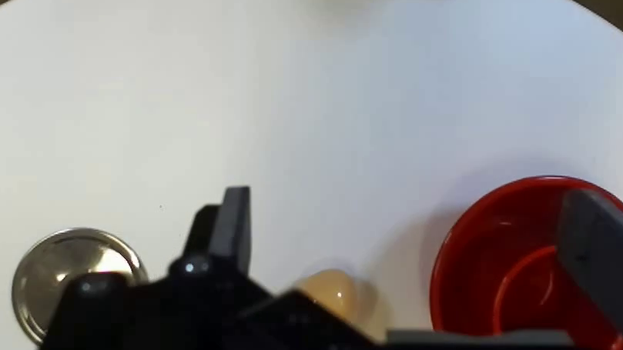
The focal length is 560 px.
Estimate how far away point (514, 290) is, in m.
0.433
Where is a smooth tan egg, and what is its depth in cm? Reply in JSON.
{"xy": [328, 285], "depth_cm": 39.6}
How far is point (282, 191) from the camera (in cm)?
42.0
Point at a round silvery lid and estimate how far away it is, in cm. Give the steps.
Location: (78, 251)
Endpoints: (13, 307), (124, 243)
Span in the image = √((124 - 13)² + (307 - 243)²) = 128 px
Actual span ≈ 9.1 cm
Distance = focal length × actual span / span in the image = 560 × 9.1 / 128 = 39.8 cm
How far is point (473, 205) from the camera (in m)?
0.389
